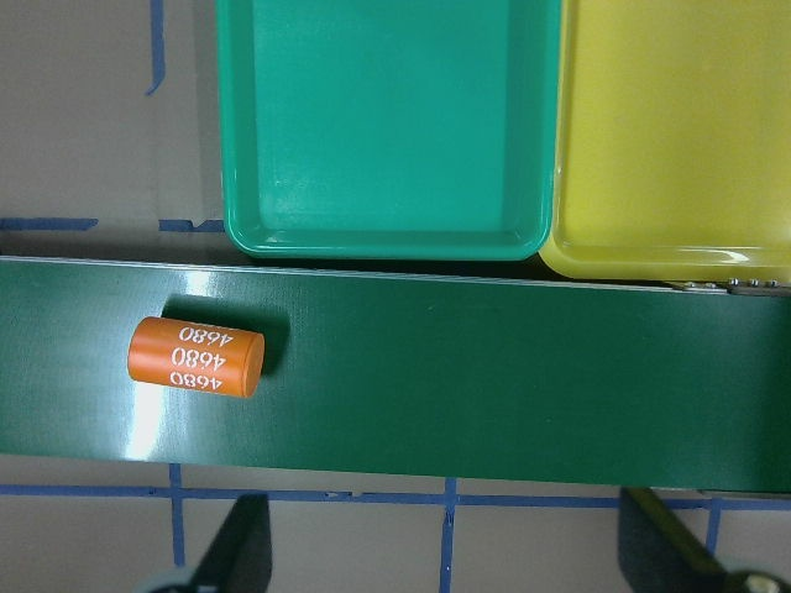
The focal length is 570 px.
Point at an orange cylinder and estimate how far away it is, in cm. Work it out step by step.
Pixel: (174, 352)
Edge pixels: (130, 346), (261, 366)
Span in the image = √((261 - 130)² + (366 - 346)²) = 133 px
Physical span ≈ 8.8 cm
Distance = focal length × physical span / span in the image = 570 × 8.8 / 133 = 37.7 cm
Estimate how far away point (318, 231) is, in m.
0.47
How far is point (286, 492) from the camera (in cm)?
51.2
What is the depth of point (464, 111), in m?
0.45
